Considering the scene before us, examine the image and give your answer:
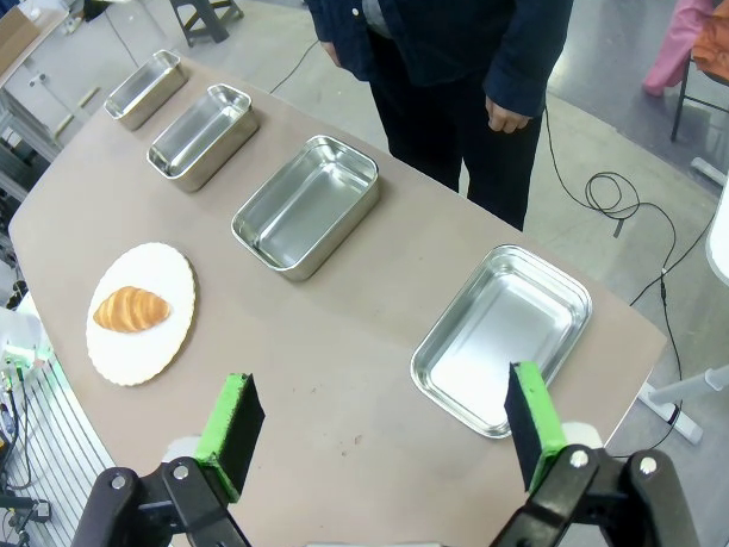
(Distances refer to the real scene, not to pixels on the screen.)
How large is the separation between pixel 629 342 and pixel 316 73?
1.979 meters

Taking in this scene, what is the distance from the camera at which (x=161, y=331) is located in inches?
21.78

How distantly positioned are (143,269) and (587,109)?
1.844 m

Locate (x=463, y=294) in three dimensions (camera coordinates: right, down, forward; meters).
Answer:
(0.106, 0.022, 0.452)

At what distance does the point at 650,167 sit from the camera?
143.6cm

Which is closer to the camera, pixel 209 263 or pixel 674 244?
pixel 209 263

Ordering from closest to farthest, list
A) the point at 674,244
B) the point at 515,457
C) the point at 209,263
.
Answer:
1. the point at 515,457
2. the point at 209,263
3. the point at 674,244

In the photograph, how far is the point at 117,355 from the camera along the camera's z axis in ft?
1.826

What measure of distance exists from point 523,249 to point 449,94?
13.71 inches

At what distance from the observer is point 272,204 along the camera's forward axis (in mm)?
571

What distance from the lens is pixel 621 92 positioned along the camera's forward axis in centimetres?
164.8

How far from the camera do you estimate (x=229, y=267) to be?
22.81 inches

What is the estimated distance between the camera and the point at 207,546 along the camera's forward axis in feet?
0.229

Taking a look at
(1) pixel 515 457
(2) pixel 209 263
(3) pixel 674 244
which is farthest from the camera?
(3) pixel 674 244

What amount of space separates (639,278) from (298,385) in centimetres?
128.3

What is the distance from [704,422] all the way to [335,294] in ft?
4.383

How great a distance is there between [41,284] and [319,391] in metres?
0.594

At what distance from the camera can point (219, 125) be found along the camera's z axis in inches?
26.57

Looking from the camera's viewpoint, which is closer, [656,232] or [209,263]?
[209,263]

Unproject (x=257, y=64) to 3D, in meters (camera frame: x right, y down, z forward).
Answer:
(-0.572, -1.131, 2.123)

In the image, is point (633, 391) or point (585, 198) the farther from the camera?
point (585, 198)

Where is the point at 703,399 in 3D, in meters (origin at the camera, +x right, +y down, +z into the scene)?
(1.124, 0.404, 1.081)

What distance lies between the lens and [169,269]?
0.587 metres
